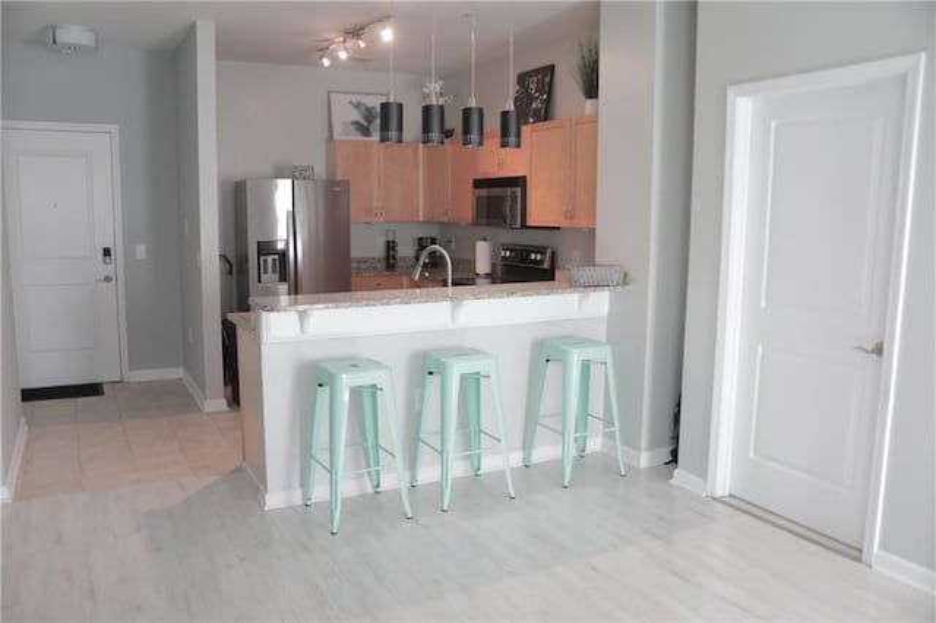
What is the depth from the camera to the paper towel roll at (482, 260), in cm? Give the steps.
Opposite edges: (483, 239), (483, 276)
Physical span across the line of sight ≈ 31.0 cm
Span in the image = 276 - 239 = 37 px
Focal length ≈ 770 px
Depth = focal length * physical span / span in the image = 770 * 31.0 / 37 = 645.1 cm
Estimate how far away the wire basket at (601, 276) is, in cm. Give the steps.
Opposite edges: (568, 276), (627, 275)
Physical span across the line of sight ≈ 32.7 cm
Span in the image = sqrt((627 - 568)^2 + (276 - 275)^2) = 59 px
Depth = focal length * physical span / span in the image = 770 * 32.7 / 59 = 426.8 cm
